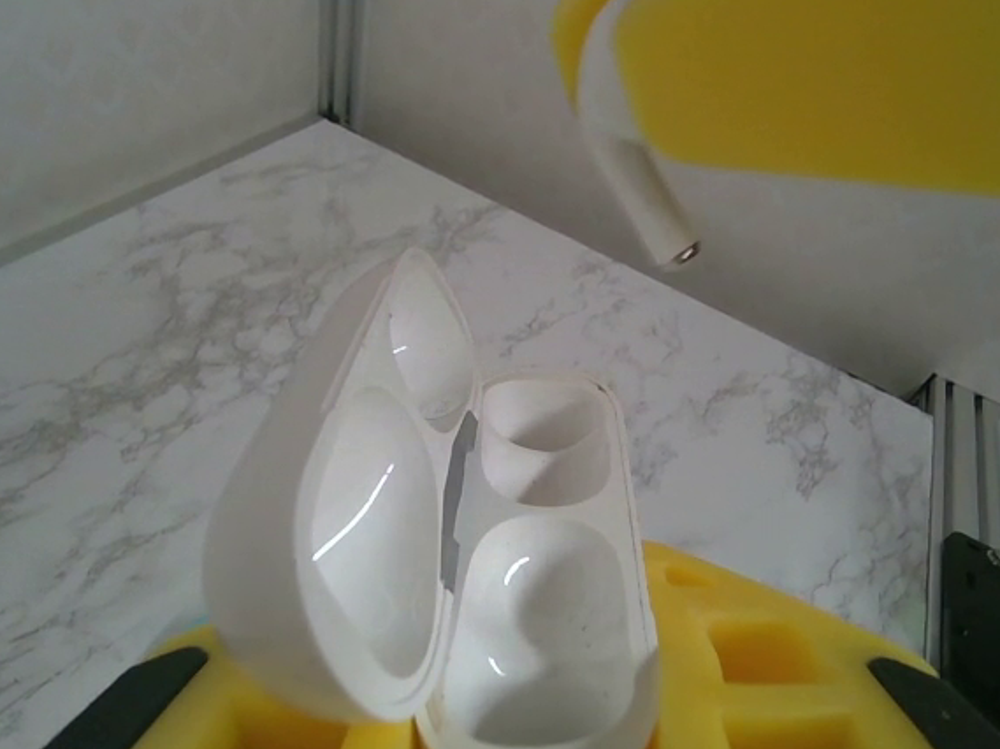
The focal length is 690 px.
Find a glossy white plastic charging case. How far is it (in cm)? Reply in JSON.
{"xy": [424, 547], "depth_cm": 6.5}
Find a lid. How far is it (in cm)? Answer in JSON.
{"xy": [331, 551], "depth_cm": 5.2}
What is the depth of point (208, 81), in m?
0.644
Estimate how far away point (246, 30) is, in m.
0.656
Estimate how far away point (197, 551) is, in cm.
38.9
